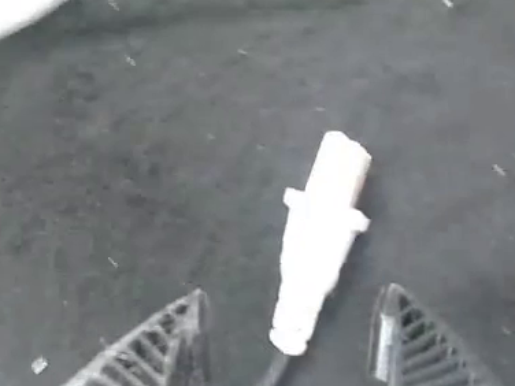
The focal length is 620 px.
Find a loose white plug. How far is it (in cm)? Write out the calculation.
Location: (321, 240)
Edge pixels: (314, 328), (334, 131)
Size in pixels = √((334 - 314)² + (328 - 131)²) = 198 px
True size ≈ 5.1 cm
Depth = focal length · true size / size in pixels = 620 · 5.1 / 198 = 16.0 cm
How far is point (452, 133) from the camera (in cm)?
16.0
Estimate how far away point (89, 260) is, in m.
0.17
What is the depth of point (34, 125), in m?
0.18
